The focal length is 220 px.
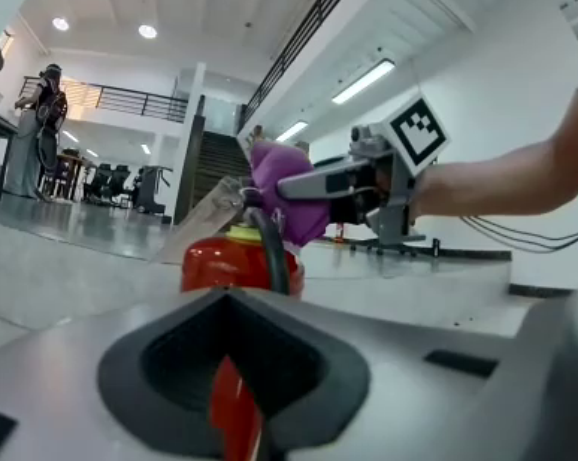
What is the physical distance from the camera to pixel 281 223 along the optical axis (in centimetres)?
25.3

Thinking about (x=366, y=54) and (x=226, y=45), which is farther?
(x=226, y=45)

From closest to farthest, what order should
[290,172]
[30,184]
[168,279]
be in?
[290,172] → [168,279] → [30,184]

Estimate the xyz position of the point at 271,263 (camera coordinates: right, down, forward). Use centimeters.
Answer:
(-1.3, 2.4, 16.9)

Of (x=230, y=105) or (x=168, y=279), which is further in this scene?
(x=230, y=105)

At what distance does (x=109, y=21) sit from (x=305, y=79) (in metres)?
6.61

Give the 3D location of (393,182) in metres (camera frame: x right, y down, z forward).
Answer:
(0.100, -0.041, 0.211)

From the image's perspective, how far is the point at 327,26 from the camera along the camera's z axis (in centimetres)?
215.4

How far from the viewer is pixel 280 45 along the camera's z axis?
214.37 inches

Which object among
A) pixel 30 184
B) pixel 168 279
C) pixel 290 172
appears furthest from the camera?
pixel 30 184

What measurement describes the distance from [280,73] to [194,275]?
4667mm

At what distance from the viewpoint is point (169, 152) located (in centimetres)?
535.1

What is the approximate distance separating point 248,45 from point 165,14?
2747 millimetres

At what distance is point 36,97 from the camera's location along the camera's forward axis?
41.44 inches

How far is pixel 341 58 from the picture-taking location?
102.85 inches

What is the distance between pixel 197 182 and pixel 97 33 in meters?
6.48

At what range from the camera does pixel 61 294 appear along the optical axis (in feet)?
1.36

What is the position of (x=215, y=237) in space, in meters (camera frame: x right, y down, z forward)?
(-0.070, 0.009, 0.212)

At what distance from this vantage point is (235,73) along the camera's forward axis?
5679 mm

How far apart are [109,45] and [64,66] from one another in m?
1.57

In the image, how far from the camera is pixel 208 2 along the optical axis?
3.62 m

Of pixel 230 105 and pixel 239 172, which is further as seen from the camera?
pixel 230 105

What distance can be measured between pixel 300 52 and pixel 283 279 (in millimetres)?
3747
